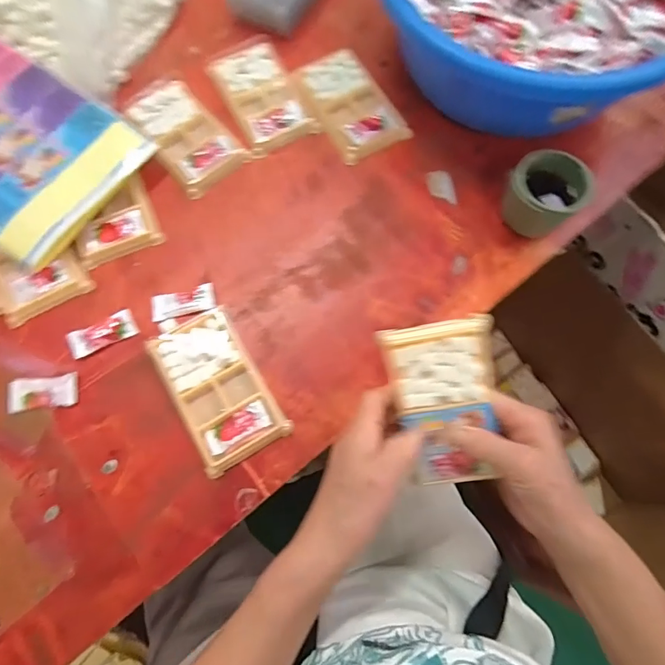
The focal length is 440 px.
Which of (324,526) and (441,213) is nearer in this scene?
(324,526)

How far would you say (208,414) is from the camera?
1.292 feet

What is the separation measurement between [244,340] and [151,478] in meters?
0.145

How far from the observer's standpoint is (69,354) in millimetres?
412

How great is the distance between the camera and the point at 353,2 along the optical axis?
0.538 m

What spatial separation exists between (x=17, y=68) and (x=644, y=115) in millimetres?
687

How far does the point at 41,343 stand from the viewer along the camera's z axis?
0.418 meters

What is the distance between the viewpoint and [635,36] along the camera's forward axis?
0.397 meters

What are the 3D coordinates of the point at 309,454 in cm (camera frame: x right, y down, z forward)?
(-2.1, 10.8, 39.0)

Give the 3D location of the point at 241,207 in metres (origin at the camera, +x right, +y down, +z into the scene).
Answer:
(-0.097, -0.133, 0.470)

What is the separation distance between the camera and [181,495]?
380 millimetres

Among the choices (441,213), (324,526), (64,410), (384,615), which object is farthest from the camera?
(441,213)

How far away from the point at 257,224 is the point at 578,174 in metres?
0.313

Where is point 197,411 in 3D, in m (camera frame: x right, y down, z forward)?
(-0.120, 0.070, 0.393)

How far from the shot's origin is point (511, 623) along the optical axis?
1.252 ft

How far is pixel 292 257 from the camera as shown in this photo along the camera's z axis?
446mm

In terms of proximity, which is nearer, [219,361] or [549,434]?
[549,434]

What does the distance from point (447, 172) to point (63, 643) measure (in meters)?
0.548

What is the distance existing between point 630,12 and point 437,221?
248 millimetres

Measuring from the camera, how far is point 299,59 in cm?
51.6

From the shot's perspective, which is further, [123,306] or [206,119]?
[206,119]

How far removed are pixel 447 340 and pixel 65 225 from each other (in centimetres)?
37.1

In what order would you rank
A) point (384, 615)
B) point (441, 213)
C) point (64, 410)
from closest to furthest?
1. point (384, 615)
2. point (64, 410)
3. point (441, 213)
